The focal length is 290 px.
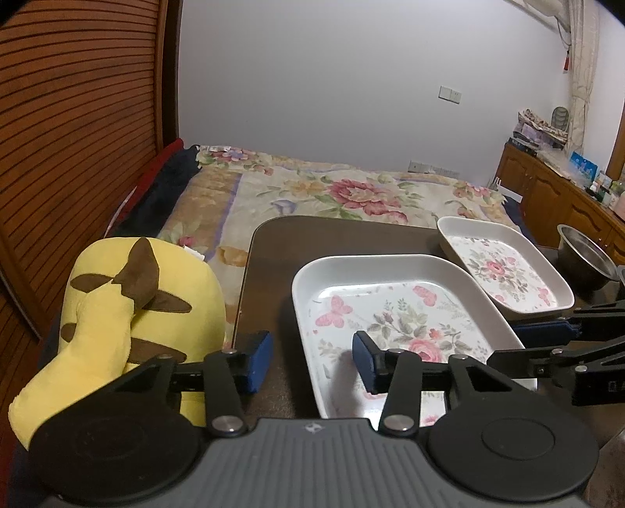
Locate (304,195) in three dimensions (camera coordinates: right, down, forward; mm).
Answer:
(-37, -250, 916)

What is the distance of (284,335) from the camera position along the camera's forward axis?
0.599 feet

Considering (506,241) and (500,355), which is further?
(506,241)

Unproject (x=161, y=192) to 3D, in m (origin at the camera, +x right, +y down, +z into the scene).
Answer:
(-0.425, -0.226, 0.707)

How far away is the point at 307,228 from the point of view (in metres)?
0.284

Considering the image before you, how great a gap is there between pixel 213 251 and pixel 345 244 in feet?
1.392

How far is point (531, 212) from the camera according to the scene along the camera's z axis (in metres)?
1.501

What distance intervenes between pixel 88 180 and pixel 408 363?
70.9 cm

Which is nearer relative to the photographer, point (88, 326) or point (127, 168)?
point (88, 326)

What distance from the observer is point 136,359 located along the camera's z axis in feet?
0.793

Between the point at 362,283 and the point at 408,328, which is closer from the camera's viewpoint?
the point at 408,328

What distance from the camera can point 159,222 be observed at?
636mm

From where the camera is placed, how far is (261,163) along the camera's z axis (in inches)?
41.20

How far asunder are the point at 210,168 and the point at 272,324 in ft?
2.939

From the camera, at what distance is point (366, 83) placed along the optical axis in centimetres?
151.0

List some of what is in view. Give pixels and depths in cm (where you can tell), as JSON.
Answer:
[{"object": "yellow soft toy", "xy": [129, 309], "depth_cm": 23.7}, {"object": "shiny metal bowl", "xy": [584, 254]}, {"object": "flower blanket", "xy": [332, 192], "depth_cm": 96.9}, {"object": "dark table", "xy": [274, 250], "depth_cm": 24.9}]

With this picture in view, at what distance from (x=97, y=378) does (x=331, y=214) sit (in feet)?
2.419

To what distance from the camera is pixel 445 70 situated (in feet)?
4.642
